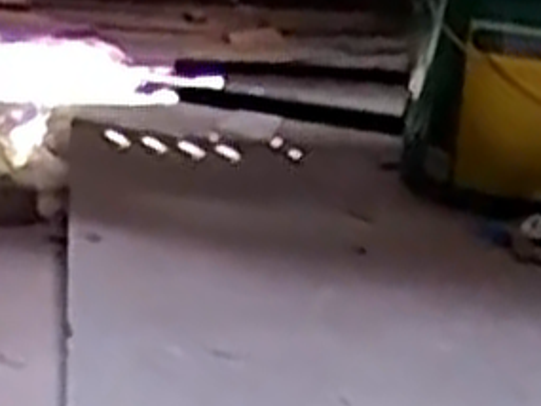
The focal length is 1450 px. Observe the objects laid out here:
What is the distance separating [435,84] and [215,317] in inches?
17.10

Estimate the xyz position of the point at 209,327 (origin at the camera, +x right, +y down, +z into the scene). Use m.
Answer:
(-0.048, 0.099, 1.173)

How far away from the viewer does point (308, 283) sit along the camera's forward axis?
1304 millimetres

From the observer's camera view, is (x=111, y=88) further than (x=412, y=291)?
Yes

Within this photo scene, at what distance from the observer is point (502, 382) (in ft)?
3.659

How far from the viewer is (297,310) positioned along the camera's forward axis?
4.053 feet

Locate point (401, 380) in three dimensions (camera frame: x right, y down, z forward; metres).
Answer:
(0.099, 0.135, 1.102)

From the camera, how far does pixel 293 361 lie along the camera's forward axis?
3.655 feet

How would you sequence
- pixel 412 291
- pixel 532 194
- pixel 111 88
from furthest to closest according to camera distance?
pixel 111 88 → pixel 532 194 → pixel 412 291

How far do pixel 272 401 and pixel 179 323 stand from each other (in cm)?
16.5

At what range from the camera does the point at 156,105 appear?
77.17 inches

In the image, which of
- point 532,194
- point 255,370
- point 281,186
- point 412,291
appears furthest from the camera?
point 281,186

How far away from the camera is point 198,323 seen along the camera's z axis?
118.0cm

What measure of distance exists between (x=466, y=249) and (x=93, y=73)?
2.275 ft

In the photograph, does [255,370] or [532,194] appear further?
[532,194]

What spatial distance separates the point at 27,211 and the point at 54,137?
21.9 centimetres

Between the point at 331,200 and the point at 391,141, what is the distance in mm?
133

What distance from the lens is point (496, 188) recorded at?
5.227 feet

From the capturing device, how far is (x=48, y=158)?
157.7 centimetres

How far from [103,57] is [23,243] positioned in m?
0.668

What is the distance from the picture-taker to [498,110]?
5.037 feet

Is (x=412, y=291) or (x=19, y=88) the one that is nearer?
(x=412, y=291)

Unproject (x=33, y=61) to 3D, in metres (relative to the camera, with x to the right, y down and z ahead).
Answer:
(-0.312, -0.187, 2.004)
